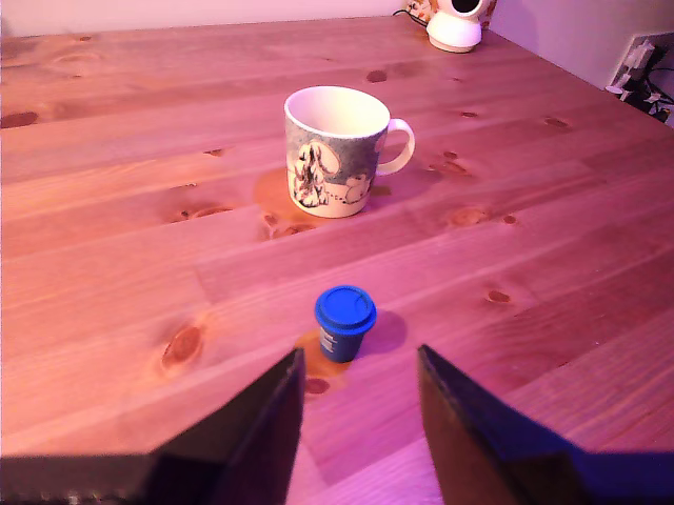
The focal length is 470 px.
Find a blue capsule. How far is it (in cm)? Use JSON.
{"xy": [344, 323], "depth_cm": 26.8}
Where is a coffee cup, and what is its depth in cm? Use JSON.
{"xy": [335, 153], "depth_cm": 35.4}
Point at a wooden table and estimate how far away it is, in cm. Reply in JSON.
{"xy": [127, 262], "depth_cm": 34.1}
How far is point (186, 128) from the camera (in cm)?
47.9
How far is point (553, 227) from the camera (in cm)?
42.8
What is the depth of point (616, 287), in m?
0.380
